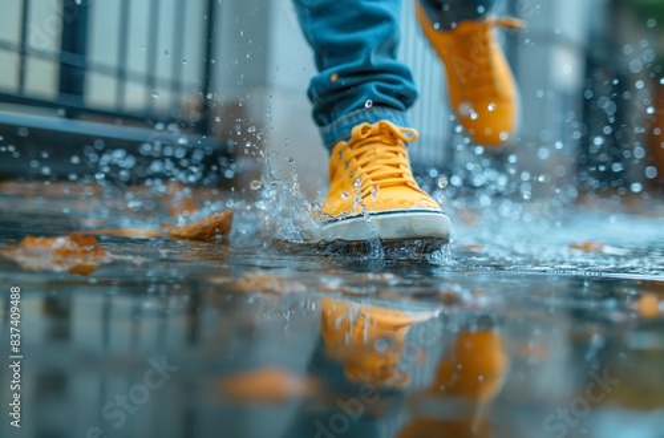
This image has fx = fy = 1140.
(1) What's the grasp width for the yellow sneaker @ [379, 190]? Roughly is fine. Say it as you would aloud.
Solution: eleven centimetres
(2) Could you estimate how far the yellow sneaker @ [379, 190] is from the camera? Roughly is fine. Say it as you would aloud.
Solution: one hundred fifteen centimetres
(3) The yellow sneaker @ [379, 190] and the white rubber sole @ [389, 226]: distance? Roughly is fine. Say it as you would aloud.
Solution: five centimetres
(4) Depth reading at the leaf on wet ground @ [205, 227]? Roughly is fine. Say it as you would aloud.
Solution: one hundred twenty-seven centimetres
